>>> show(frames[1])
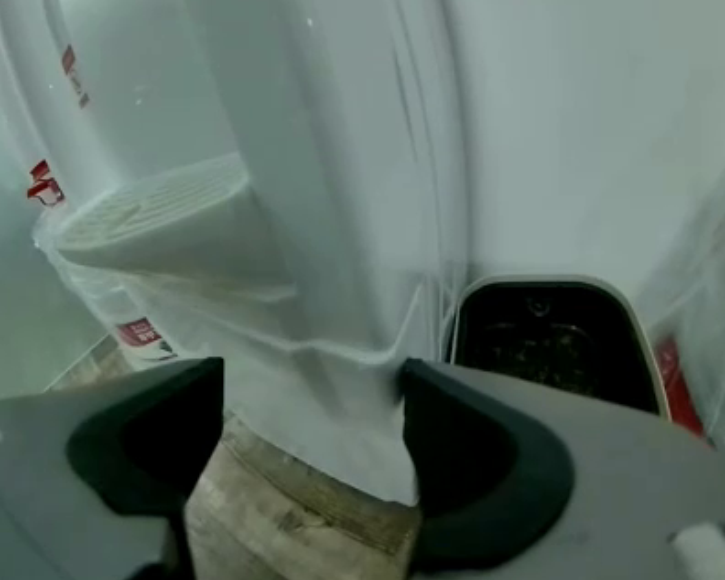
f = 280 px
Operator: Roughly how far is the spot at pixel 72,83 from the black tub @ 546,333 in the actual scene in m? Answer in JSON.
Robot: {"answer_m": 0.537}
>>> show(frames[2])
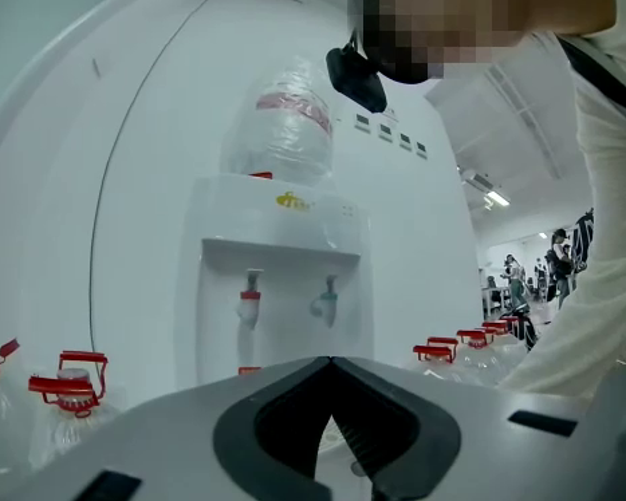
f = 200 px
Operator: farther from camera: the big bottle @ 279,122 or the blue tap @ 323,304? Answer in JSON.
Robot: {"answer": "big bottle"}
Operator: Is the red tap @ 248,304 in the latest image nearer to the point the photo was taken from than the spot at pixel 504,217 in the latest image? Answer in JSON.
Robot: {"answer": true}
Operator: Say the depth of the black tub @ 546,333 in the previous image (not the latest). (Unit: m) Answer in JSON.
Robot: {"answer_m": 0.339}
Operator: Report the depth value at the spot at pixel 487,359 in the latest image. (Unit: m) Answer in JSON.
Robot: {"answer_m": 0.517}
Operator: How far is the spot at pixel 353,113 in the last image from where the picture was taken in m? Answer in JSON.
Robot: {"answer_m": 0.862}
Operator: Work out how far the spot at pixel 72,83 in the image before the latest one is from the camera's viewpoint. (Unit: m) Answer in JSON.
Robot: {"answer_m": 0.090}
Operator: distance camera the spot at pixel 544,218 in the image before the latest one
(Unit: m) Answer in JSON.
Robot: {"answer_m": 0.301}
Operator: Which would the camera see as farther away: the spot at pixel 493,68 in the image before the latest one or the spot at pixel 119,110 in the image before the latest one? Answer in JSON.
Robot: {"answer": "spot at pixel 493,68 in the image before the latest one"}
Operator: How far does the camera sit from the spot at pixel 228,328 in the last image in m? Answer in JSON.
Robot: {"answer_m": 0.268}
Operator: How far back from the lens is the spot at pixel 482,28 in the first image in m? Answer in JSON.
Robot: {"answer_m": 0.183}
